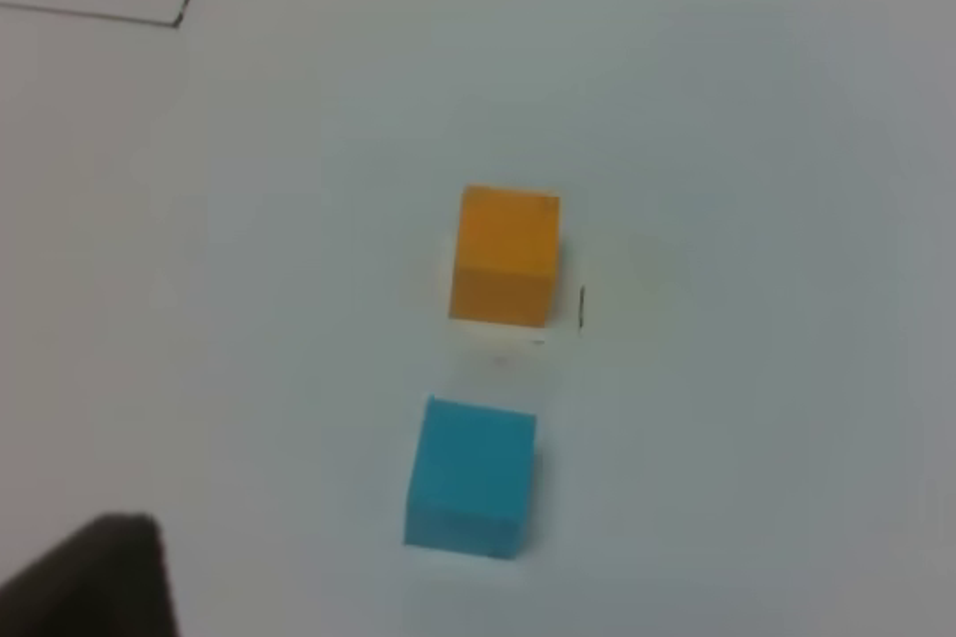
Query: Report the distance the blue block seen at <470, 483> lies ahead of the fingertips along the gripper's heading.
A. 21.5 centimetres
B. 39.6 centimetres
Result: A
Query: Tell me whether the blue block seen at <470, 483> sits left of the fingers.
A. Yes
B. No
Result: A
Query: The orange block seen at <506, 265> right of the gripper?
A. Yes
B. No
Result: B
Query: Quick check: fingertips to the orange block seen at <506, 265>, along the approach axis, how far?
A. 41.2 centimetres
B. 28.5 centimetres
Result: B
